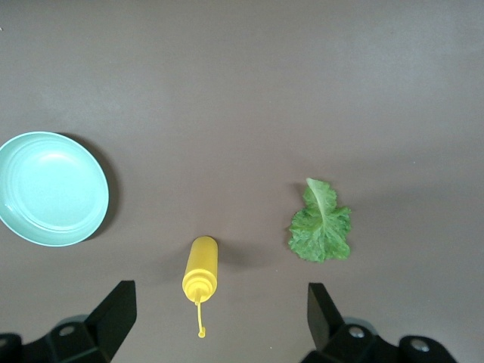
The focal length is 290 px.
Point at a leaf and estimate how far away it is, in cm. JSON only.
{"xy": [320, 227], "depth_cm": 50.9}
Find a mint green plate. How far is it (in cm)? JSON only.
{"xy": [54, 193], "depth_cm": 50.7}
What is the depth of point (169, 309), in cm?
56.6
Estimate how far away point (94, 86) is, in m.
0.477
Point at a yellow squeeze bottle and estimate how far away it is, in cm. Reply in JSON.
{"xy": [199, 283], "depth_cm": 39.0}
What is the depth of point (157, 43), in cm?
46.4
